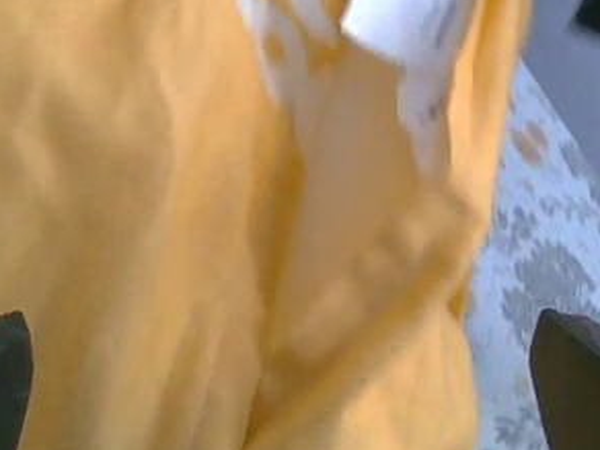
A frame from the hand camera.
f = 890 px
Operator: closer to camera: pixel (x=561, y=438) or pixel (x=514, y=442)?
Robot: pixel (x=561, y=438)
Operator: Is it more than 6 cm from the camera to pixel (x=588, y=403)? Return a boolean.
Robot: true
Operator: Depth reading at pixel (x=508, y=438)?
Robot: 48.8 cm
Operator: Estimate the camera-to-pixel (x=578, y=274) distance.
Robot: 66.4 cm
